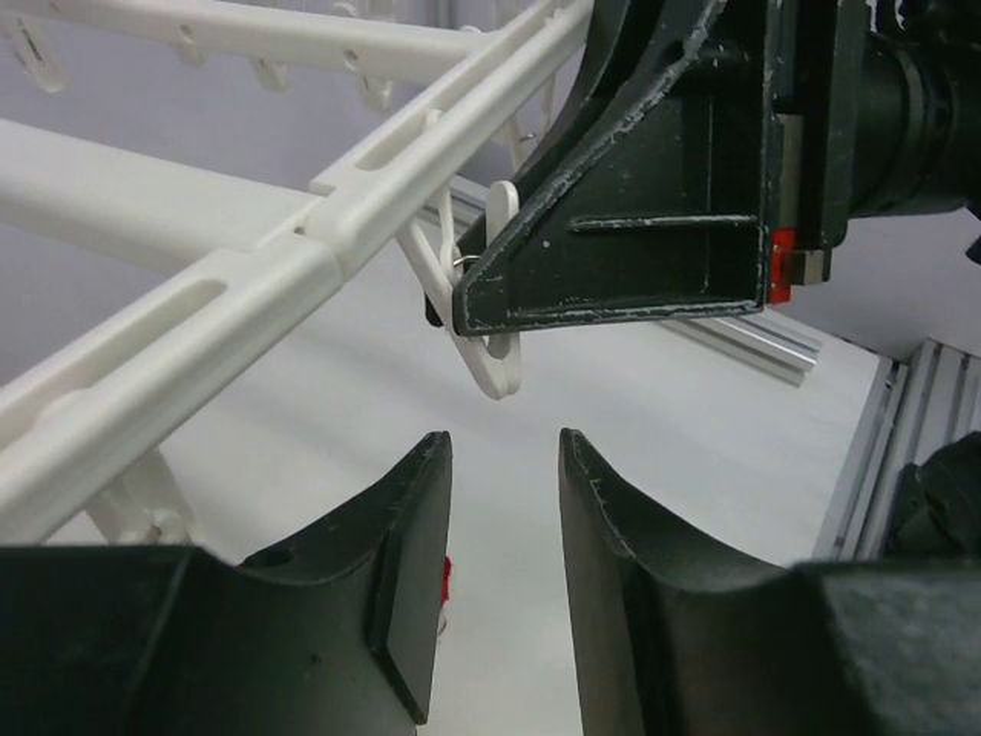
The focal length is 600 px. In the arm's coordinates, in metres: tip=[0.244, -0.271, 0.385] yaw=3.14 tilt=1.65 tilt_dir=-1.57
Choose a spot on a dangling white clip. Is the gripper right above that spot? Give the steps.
Dangling white clip: at (492, 359)
Going straight down, the gripper lands: below the picture
Error right in the picture: about -0.003 m
Error up in the picture: about 0.017 m
Picture right, in the arm's axes = (cos(yaw), sin(yaw)) = (cos(3.14), sin(3.14)) = (-1.000, 0.002)
Picture up, in the arm's axes = (-sin(yaw), cos(yaw)) = (-0.002, -1.000)
Move = error right * picture right + error up * picture up = -0.003 * (-1.000, 0.002) + 0.017 * (-0.002, -1.000) = (0.003, -0.017) m
New position = tip + move = (0.244, -0.271) + (0.003, -0.017) = (0.247, -0.288) m
Distance to move = sqrt(0.003^2 + (-0.017)^2) = 0.017 m
Lined up (within 0.02 m)? 0.017 < 0.02, so yes
